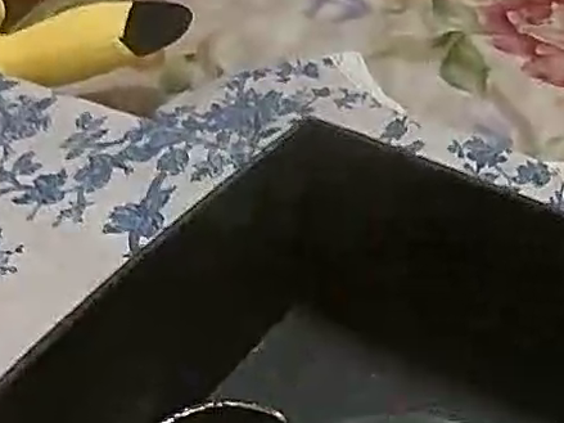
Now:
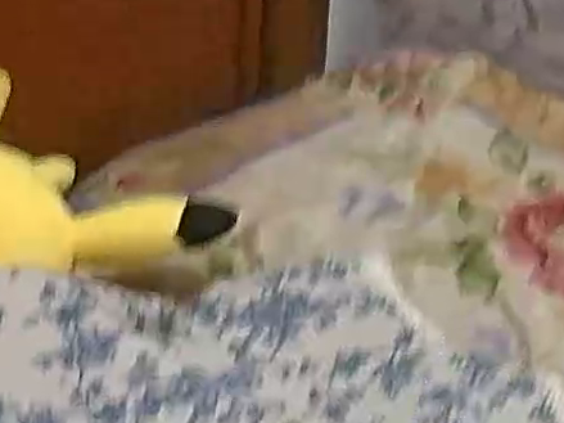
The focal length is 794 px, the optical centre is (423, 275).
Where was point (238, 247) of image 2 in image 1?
[194, 61]
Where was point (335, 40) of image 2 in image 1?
out of view
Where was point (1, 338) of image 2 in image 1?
out of view
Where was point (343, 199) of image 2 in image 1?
[306, 3]
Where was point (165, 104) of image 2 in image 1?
out of view
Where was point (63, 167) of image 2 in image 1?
out of view
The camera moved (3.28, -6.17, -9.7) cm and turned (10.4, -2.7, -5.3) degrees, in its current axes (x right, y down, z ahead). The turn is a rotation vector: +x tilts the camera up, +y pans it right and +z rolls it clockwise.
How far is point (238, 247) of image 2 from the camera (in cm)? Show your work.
Same point in image 1: (194, 61)
Lens distortion: too large to triangulate
Depth by eye ~ 90.3 cm
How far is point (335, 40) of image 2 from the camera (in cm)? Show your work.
Same point in image 1: out of view, so can't triangulate
Depth by eye ~ 236.6 cm
